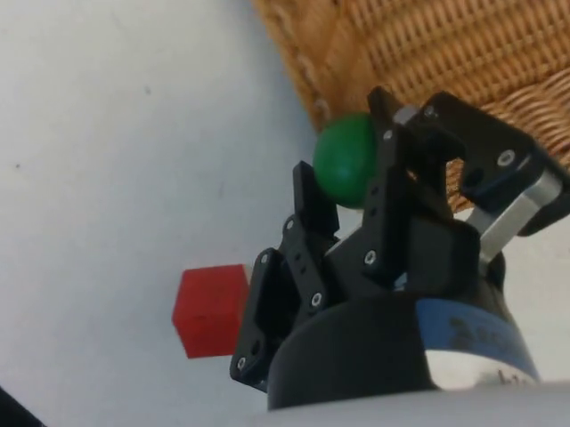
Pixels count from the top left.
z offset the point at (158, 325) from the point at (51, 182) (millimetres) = 96
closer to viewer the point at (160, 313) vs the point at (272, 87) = point at (272, 87)
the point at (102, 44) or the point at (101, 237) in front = point at (102, 44)
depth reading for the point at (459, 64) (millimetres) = 304
